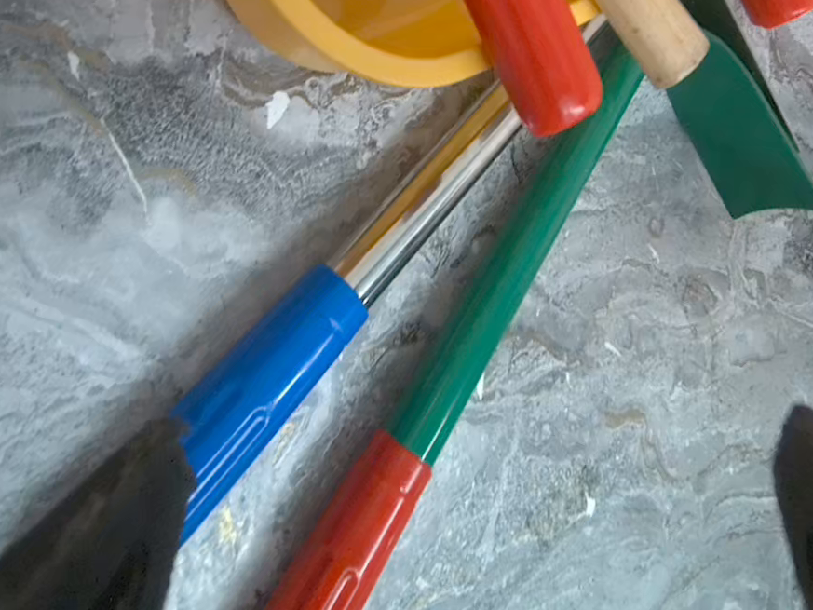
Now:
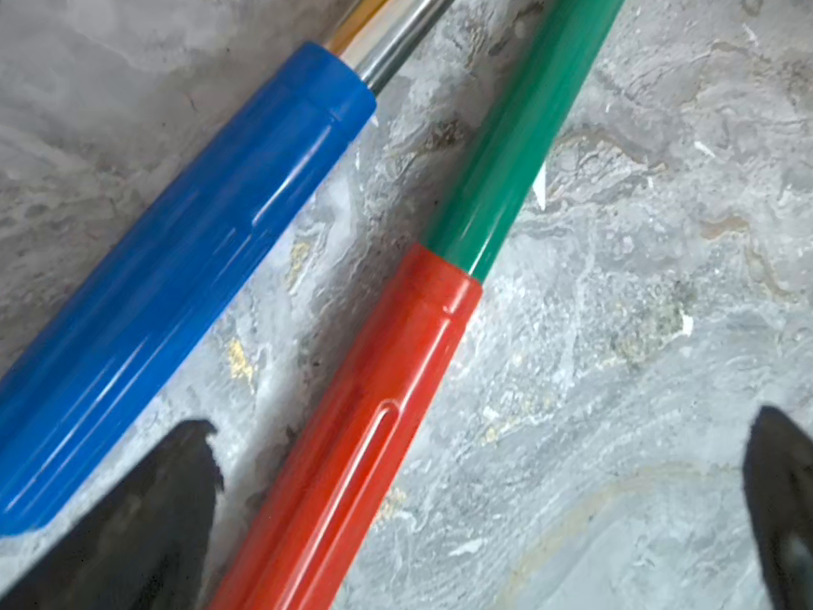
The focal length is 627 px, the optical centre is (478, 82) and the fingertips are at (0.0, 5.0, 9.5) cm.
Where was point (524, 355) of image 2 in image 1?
[454, 530]
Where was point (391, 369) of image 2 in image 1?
[355, 539]
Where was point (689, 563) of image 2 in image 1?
out of view
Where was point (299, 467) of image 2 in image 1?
out of view
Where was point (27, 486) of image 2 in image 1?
out of view
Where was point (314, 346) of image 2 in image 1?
[287, 515]
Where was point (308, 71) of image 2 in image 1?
[320, 289]
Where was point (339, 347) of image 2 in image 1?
[308, 517]
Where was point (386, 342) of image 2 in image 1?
[352, 515]
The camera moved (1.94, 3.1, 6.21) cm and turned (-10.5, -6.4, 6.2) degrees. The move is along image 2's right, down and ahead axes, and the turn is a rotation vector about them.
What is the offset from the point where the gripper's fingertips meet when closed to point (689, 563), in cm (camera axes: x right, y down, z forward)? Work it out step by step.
Match in image 1: out of view, so can't triangulate
Estimated depth ≈ 24.5 cm
Right of the camera ≈ 8.3 cm
Down from the camera ≈ 17.6 cm
From the fingertips = (right, down, depth) - fingertips = (8.3, 17.6, 24.5) - (0.0, 5.0, 9.5) = (8.3, 12.6, 15.0) cm
Between the fingers? no
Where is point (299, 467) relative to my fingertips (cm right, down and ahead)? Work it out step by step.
Match in image 1: out of view, so can't triangulate
Estimated depth ≈ 15.5 cm
Right of the camera ≈ -4.4 cm
Down from the camera ≈ 8.9 cm
From the fingertips = (right, down, depth) - fingertips = (-4.4, 8.9, 15.5) - (0.0, 5.0, 9.5) = (-4.4, 3.9, 6.0) cm
Between the fingers? no
